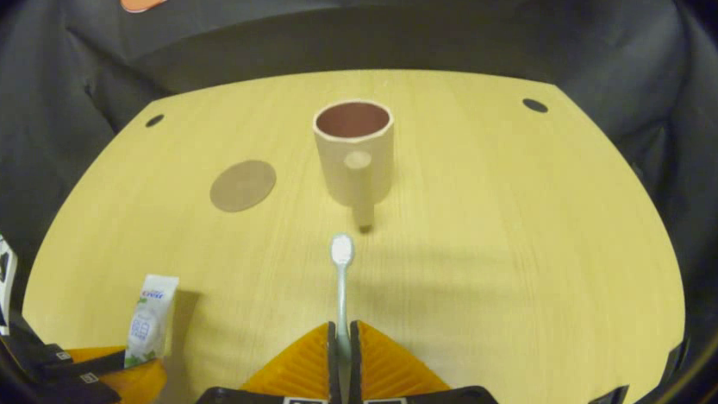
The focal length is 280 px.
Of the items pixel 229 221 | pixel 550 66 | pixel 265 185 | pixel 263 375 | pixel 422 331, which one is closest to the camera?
pixel 263 375

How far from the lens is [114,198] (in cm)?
34.7

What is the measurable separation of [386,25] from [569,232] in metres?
0.522

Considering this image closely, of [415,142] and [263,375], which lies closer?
[263,375]

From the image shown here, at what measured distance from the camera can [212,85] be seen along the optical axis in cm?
59.0

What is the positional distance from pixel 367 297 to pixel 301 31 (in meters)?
0.570

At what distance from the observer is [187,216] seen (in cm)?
31.3

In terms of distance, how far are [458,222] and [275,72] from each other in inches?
22.01

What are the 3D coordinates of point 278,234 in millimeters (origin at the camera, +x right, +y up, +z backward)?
(-87, -40, -291)

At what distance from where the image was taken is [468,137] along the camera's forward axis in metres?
0.384

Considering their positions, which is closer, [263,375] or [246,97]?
[263,375]

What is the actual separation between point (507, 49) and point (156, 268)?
30.30 inches

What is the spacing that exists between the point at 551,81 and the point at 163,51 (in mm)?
987

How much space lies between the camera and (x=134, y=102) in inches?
23.42

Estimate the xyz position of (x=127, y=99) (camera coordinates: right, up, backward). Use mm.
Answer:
(-727, 372, -580)

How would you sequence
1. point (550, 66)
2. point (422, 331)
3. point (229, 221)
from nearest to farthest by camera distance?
point (422, 331)
point (229, 221)
point (550, 66)

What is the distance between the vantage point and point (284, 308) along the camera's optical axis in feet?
0.767

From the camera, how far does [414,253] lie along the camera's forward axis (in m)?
0.265

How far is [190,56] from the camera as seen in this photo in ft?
1.635

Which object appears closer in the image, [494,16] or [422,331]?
[422,331]

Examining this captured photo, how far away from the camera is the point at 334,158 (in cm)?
25.5

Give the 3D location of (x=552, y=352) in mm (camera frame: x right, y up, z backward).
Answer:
(188, -162, -175)

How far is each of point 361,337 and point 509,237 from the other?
22.0 cm
